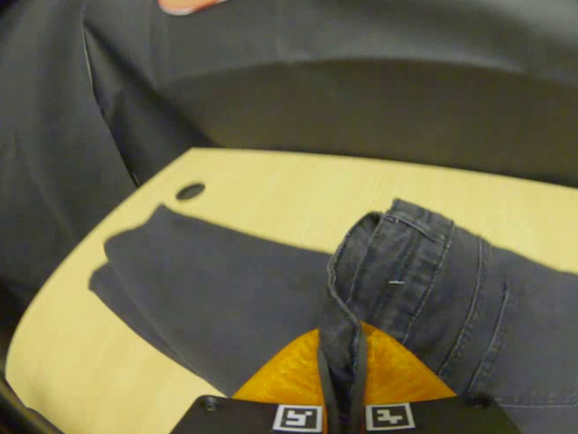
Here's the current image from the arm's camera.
For the point at (273, 36) versus the point at (460, 94), the deeper object is the point at (273, 36).
Comparing the point at (324, 39) and the point at (530, 240), the more distant object is the point at (324, 39).
Along the camera's viewing axis, the point at (399, 376) is 8.5 centimetres out.
In the real scene, the point at (228, 221) and the point at (273, 36) are separated by 31.1 centimetres, point to point.
Measured point to point, the point at (460, 94) and the point at (324, 39) are 20.2 centimetres apart.
The point at (535, 167) sits 29.8 centimetres from the camera.
Going straight from the point at (535, 167) to the point at (399, 376) covers 42.5 centimetres.
